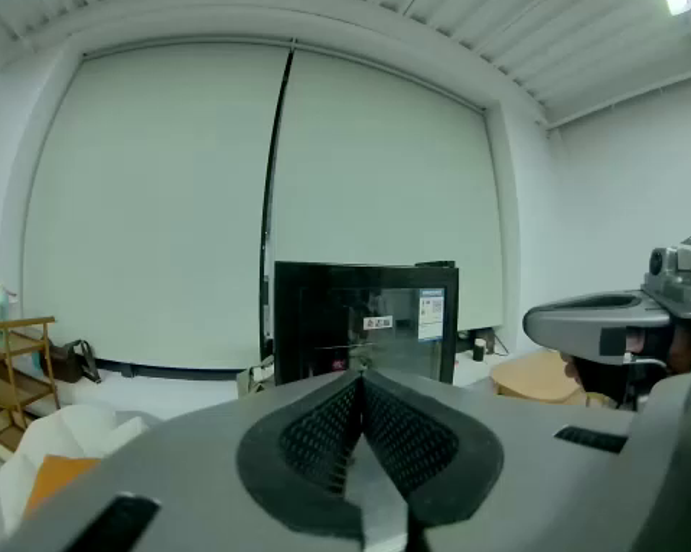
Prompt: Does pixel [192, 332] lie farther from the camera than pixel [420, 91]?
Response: nope

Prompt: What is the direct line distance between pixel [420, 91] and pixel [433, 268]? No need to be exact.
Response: roughly 177 cm

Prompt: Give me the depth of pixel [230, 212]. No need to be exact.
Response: roughly 101 cm

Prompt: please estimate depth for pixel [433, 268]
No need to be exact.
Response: roughly 42 cm

